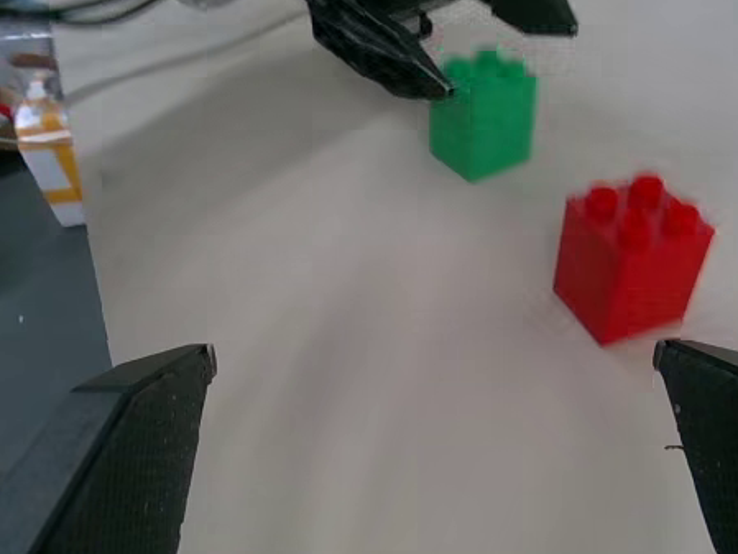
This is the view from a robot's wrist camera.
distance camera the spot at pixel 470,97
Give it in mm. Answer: Approx. 248 millimetres
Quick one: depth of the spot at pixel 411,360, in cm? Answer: Approx. 21 centimetres
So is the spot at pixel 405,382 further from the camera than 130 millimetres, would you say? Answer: Yep
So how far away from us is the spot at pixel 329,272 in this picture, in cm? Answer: Approx. 24 centimetres
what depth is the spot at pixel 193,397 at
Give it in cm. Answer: Approx. 9 centimetres
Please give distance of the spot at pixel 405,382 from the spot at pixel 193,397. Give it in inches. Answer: Approx. 4 inches
